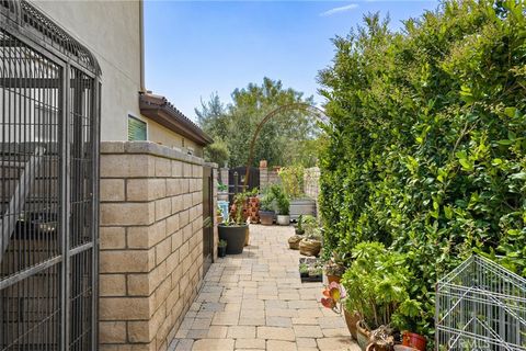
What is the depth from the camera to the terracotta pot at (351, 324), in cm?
296.3
